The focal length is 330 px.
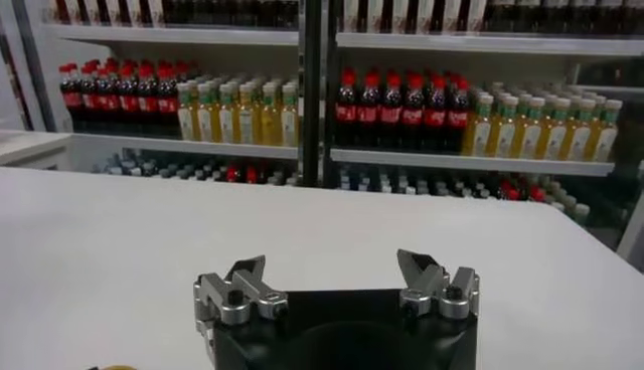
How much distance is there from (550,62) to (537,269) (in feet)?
3.86

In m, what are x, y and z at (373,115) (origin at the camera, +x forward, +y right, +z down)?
(1.086, 0.157, -0.240)

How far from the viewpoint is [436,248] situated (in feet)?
1.51

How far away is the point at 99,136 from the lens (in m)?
1.18

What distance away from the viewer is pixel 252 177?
1201mm

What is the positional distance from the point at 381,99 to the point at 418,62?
325 millimetres

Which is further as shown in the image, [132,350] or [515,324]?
[515,324]

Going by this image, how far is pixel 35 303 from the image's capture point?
344mm

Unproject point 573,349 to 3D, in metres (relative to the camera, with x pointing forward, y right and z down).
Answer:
(0.312, 0.233, 0.151)

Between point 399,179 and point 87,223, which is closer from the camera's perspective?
point 87,223

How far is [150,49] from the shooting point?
139.3 cm

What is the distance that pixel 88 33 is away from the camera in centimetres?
108.9

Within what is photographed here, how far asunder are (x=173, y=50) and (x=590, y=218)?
171.3cm

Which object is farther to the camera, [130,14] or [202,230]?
[130,14]

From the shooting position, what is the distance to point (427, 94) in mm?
1063

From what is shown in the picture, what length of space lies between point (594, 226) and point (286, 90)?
115.4cm

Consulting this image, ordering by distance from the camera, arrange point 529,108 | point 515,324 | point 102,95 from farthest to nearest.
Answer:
1. point 102,95
2. point 529,108
3. point 515,324

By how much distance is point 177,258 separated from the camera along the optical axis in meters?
0.42

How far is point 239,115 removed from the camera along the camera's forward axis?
1.13 metres

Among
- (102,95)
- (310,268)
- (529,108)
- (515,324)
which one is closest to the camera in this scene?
(515,324)

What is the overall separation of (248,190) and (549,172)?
0.96m

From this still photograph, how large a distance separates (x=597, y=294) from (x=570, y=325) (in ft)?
0.27

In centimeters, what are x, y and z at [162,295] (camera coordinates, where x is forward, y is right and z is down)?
(36.1, -17.7, 11.5)
